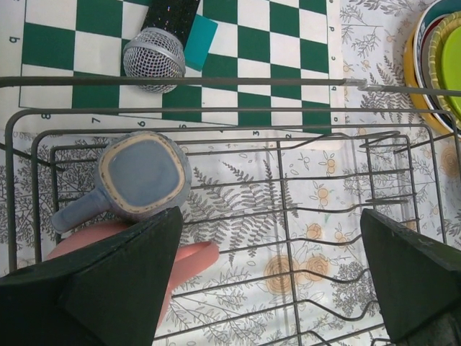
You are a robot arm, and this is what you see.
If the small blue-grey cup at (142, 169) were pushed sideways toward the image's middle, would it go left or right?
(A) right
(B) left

A

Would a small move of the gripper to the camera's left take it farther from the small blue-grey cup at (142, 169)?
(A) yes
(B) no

B

